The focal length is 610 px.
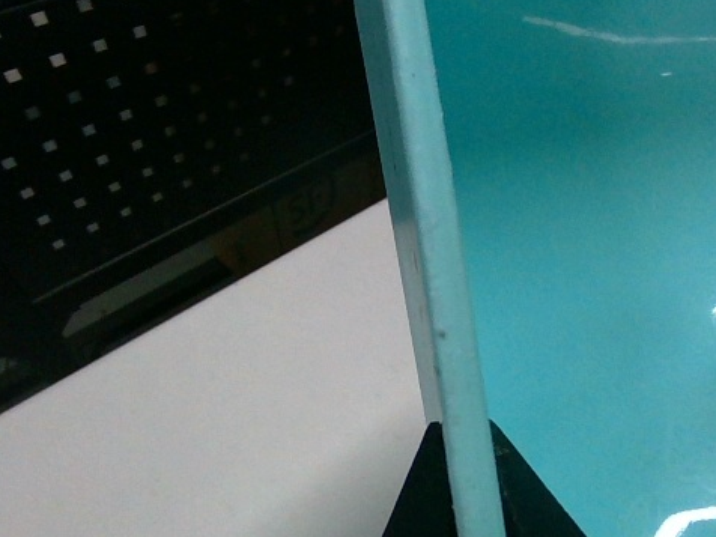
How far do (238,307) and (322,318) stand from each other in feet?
0.281

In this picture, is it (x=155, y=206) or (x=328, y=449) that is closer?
(x=328, y=449)

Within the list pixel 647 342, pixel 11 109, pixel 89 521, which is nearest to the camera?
pixel 647 342

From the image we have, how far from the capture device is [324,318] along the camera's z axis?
17.77 inches

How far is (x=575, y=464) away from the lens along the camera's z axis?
14.9 centimetres

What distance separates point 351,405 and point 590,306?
238mm

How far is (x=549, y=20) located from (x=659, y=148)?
1.86 inches

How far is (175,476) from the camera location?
35.1 cm

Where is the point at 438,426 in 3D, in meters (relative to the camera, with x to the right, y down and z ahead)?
(0.012, 0.024, 0.090)

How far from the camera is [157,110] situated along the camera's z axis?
61.7cm

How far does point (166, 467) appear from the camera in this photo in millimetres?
356

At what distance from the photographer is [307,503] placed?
1.088 feet

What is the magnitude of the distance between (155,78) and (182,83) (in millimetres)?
28

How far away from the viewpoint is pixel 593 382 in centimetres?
15.4

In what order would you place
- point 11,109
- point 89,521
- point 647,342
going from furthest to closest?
point 11,109
point 89,521
point 647,342

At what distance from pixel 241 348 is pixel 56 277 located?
0.255 m

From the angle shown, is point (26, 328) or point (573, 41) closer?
point (573, 41)

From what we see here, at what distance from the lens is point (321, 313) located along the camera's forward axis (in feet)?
1.506

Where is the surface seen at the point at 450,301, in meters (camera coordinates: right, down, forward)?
(0.010, 0.004, 0.064)

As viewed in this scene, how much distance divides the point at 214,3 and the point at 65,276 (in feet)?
0.952

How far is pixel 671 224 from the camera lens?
16.6cm

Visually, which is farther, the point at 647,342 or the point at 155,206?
the point at 155,206

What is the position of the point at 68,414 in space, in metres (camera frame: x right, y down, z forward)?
(-0.193, 0.098, 0.416)
